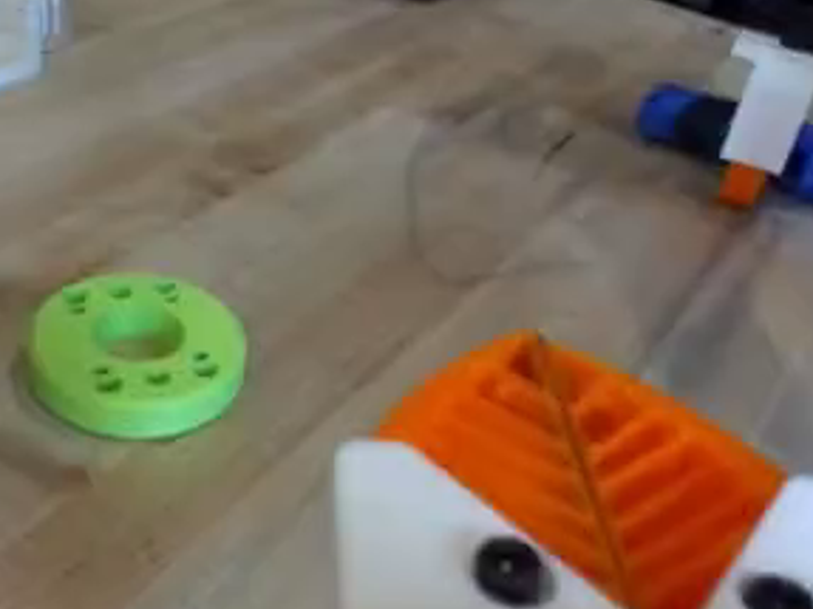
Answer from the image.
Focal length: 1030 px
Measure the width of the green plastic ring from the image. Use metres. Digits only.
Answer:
0.09
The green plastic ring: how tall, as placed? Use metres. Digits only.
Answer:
0.02
